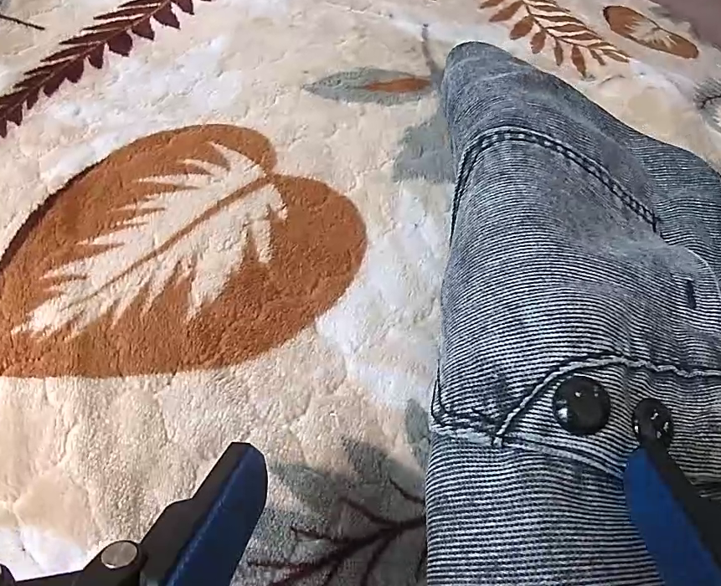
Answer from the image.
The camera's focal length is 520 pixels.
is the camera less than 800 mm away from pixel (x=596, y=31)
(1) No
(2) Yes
2

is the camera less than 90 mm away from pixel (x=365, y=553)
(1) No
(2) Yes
1

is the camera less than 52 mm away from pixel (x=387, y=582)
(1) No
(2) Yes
1

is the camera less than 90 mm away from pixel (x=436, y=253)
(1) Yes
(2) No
2

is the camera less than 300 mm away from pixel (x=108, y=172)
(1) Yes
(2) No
1

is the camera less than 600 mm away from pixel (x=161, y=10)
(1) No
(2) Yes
2

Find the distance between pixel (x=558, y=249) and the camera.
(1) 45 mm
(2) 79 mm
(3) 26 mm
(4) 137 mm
4

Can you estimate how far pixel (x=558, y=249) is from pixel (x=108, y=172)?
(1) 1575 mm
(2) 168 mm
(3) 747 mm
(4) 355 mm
2

